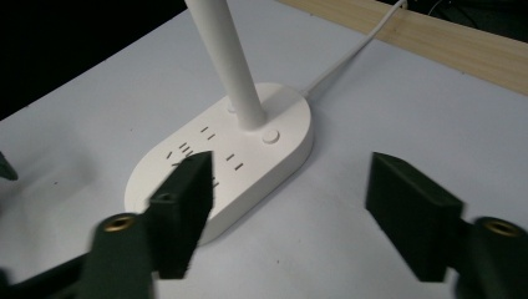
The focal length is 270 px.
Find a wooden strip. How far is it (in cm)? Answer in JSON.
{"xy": [448, 42], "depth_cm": 29.3}
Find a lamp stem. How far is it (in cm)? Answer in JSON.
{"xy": [231, 61], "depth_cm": 17.9}
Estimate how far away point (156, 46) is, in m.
0.418
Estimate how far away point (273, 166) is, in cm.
21.2
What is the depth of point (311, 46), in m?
0.333
